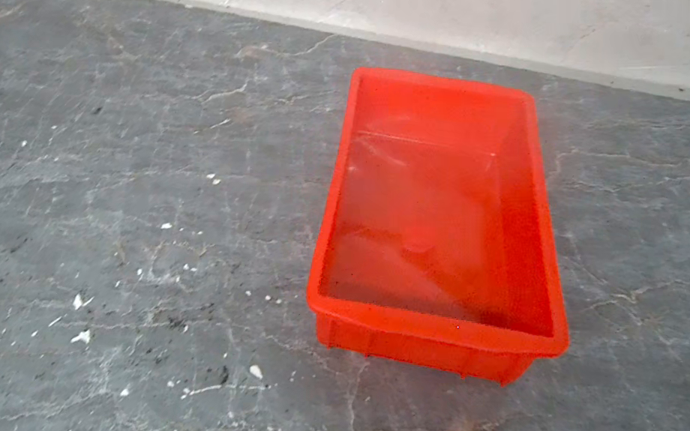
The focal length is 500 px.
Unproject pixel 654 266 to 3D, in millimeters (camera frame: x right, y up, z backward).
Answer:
(211, -31, -378)

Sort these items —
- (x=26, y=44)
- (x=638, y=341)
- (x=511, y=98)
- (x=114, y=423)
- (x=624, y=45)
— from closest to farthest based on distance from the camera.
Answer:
1. (x=114, y=423)
2. (x=638, y=341)
3. (x=511, y=98)
4. (x=26, y=44)
5. (x=624, y=45)

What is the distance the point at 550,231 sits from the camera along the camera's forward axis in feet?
0.996

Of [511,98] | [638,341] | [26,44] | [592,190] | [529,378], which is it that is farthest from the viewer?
[26,44]

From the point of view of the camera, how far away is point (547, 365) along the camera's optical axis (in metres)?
0.327

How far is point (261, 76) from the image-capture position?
45.6 centimetres

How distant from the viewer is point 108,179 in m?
0.371

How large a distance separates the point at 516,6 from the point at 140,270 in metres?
0.406

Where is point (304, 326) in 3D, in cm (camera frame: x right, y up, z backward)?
(-2.8, -6.5, -32.2)

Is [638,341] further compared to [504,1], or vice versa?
[504,1]

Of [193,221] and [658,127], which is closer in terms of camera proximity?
[193,221]

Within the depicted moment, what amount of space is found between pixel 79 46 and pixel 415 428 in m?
0.431

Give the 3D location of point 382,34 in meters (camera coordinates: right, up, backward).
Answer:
(0.035, 0.175, -0.514)

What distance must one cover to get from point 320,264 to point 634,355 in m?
0.206

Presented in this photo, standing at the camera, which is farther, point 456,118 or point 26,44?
point 26,44

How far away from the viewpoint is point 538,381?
1.050 ft

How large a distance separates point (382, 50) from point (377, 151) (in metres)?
0.134

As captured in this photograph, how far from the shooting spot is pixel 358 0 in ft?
1.691

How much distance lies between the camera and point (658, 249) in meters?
0.386

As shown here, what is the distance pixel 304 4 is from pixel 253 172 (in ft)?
0.759

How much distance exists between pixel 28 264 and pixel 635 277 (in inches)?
16.29

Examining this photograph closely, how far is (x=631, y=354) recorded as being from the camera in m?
0.338

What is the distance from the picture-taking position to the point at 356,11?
52.4 cm
